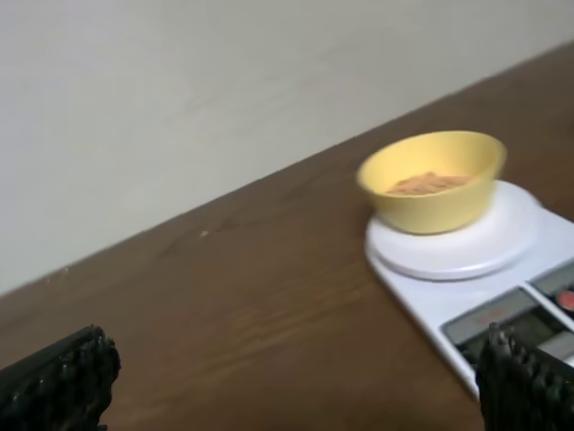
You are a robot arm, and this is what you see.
The pale yellow bowl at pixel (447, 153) closer than 200 mm to the fingertips?
no

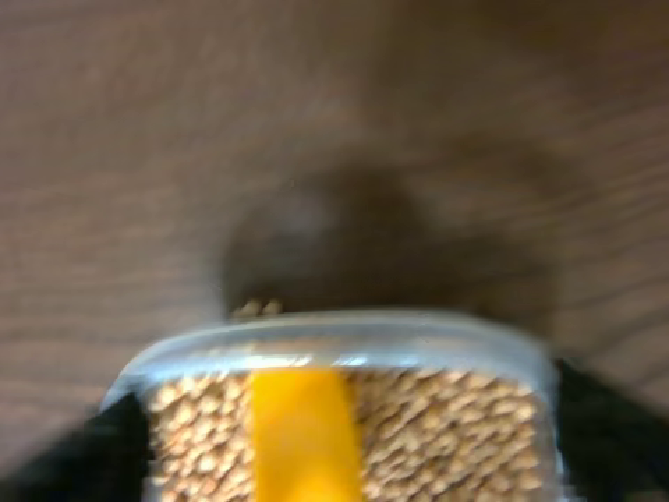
The yellow scoop closer than 90 mm to the fingertips?
yes

